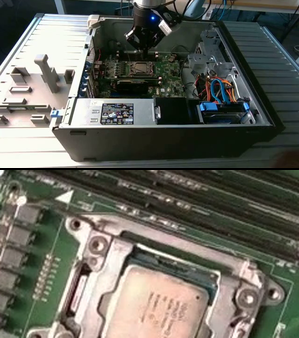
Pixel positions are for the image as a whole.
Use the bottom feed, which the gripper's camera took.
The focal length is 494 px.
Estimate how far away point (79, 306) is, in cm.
21.8
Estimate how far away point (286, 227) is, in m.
0.218
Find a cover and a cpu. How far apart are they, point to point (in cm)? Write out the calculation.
Cover: pixel (89, 290), depth ≈ 21.7 cm
Cpu: pixel (159, 316), depth ≈ 21.5 cm
Difference in the image plane ≈ 3.3 cm
Depth difference = 21.7 − 21.5 = 0.2 cm
Total distance = √(difference in the image plane² + depth difference²) = √(3.3² + 0.2²) = 3.3 cm
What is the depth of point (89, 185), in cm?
22.2
